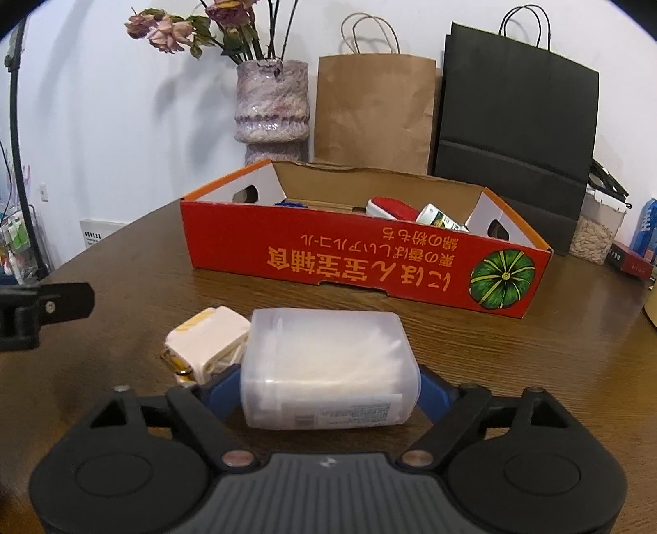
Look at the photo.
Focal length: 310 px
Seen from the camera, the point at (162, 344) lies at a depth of nineteen centimetres.
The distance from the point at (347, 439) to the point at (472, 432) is nine centimetres.
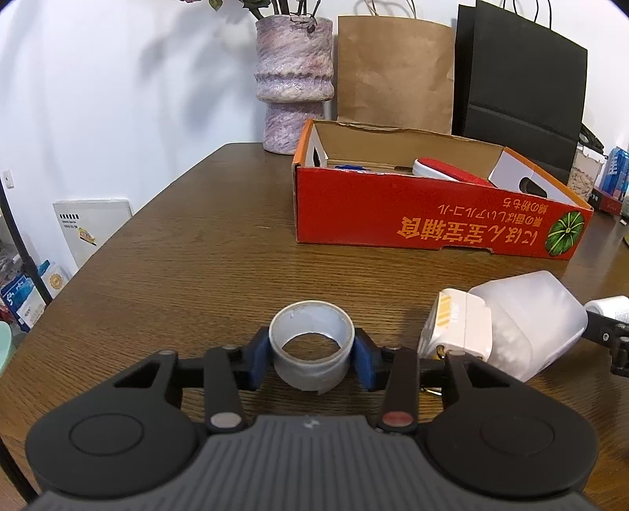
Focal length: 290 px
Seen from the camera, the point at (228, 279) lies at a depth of twenty-two centimetres.
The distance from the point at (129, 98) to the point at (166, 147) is seventeen centimetres.
